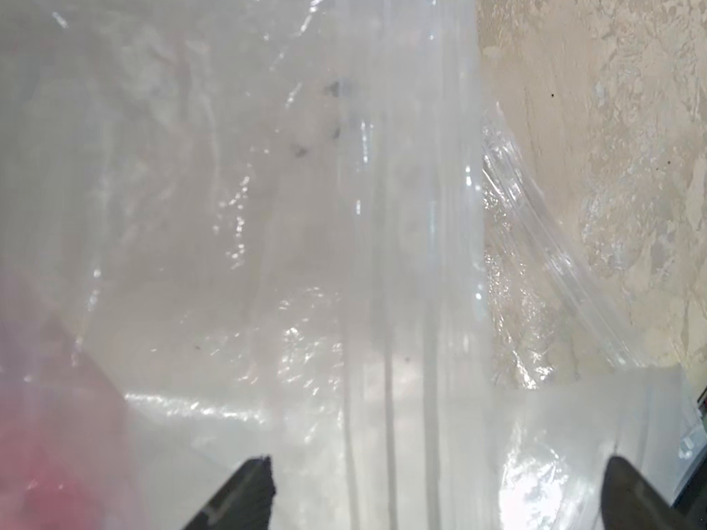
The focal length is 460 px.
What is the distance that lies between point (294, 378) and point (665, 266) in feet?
0.842

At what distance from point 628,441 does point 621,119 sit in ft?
0.670

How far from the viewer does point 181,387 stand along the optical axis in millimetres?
242

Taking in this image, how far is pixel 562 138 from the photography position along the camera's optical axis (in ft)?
0.899

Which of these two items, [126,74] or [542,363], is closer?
[126,74]

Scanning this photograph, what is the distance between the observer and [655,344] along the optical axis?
29.6cm

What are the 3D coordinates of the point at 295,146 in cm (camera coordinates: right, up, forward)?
(-2.8, 5.9, 24.5)

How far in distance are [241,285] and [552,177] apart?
0.191 metres

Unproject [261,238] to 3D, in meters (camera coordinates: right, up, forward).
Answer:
(-0.044, 0.014, 0.245)

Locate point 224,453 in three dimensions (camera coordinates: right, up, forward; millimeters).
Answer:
(-58, -83, 247)

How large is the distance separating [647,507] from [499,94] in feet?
0.775

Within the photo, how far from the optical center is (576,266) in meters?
0.280

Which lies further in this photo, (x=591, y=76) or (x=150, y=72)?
(x=591, y=76)

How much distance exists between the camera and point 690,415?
308 mm

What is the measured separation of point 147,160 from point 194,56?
5.1 cm

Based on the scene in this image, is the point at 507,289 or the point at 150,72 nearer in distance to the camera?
the point at 150,72

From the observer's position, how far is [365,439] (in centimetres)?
25.9

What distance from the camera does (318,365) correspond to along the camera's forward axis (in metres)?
0.254

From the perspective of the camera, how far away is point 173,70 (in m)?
0.232

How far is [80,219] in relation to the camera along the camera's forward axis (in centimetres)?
22.9

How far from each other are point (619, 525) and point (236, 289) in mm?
196
